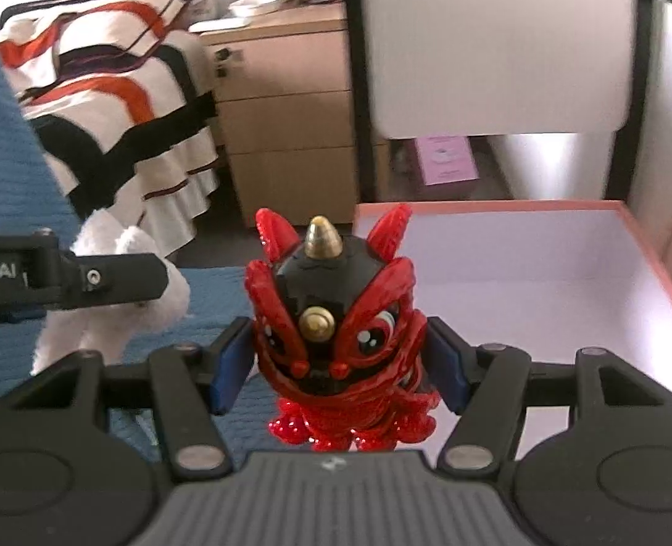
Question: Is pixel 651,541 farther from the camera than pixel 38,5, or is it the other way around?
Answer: Given pixel 651,541 and pixel 38,5, the farther one from the lens is pixel 38,5.

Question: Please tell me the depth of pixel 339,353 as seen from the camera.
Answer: From the viewpoint of this photo, pixel 339,353 is 110 mm away.

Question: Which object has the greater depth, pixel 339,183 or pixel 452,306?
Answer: Between pixel 339,183 and pixel 452,306, the object deeper in the scene is pixel 339,183.

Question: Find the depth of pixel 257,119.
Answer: Seen from the camera, pixel 257,119 lies at a depth of 1076 mm.

